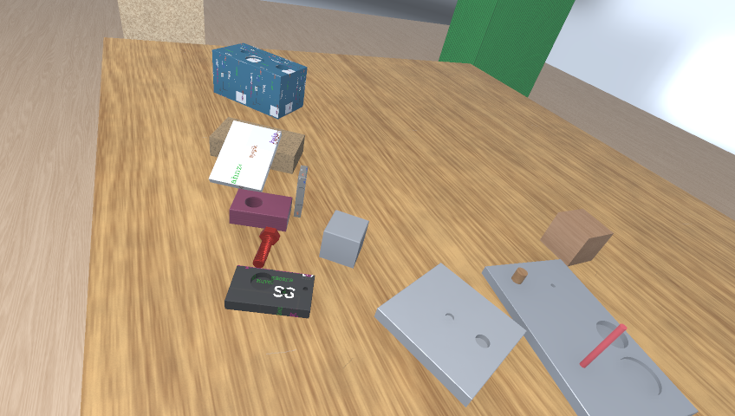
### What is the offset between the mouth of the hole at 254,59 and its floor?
Approximately 4 mm.

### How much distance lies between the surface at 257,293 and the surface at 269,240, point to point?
Approximately 69 mm.

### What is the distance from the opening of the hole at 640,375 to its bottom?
Approximately 4 mm.

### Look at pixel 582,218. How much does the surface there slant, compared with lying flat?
Approximately 0°.

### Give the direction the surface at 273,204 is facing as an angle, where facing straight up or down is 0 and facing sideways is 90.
Approximately 0°.

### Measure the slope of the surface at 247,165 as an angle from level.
Approximately 27°.

